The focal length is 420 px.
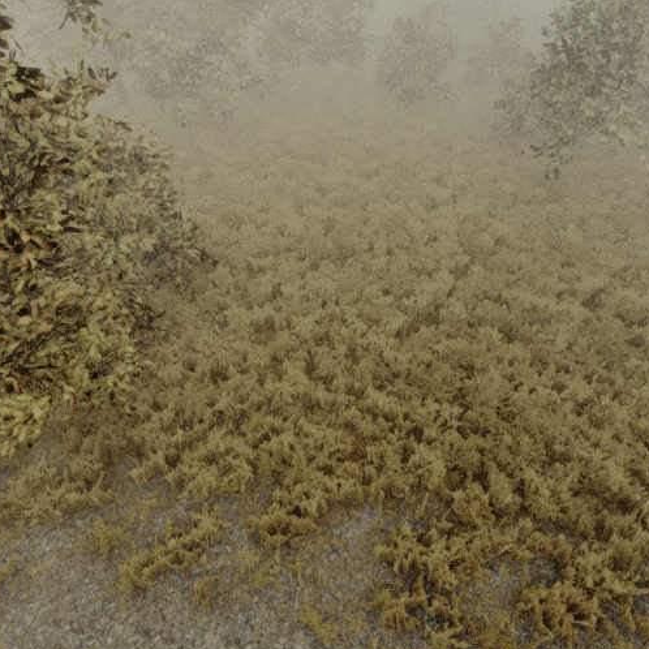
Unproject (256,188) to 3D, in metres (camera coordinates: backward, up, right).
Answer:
(-11.77, 3.94, -1.95)

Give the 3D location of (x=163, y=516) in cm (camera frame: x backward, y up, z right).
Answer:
(-585, -250, -211)

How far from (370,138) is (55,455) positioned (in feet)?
43.6

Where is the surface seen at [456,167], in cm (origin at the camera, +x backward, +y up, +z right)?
(-1369, 541, 455)

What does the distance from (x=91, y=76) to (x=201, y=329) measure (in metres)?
4.34

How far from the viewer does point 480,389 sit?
733cm

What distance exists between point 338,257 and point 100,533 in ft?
23.9

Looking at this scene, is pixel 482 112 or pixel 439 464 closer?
pixel 439 464

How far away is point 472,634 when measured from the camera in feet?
16.3

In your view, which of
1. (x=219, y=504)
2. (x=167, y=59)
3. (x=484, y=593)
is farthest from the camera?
(x=167, y=59)

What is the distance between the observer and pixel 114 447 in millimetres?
6246

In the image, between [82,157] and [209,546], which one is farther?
[209,546]

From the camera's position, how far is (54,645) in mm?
4909

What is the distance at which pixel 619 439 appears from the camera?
6942 millimetres

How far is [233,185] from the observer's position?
11829 millimetres

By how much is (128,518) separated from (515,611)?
16.0ft

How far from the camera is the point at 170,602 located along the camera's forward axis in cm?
520

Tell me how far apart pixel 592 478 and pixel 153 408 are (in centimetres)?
697

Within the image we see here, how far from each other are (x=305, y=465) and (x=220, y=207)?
7.29m

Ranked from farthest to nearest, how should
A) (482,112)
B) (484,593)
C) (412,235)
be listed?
(482,112) > (412,235) > (484,593)

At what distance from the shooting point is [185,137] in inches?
536

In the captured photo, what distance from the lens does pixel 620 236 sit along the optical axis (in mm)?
11349

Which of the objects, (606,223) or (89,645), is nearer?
(89,645)
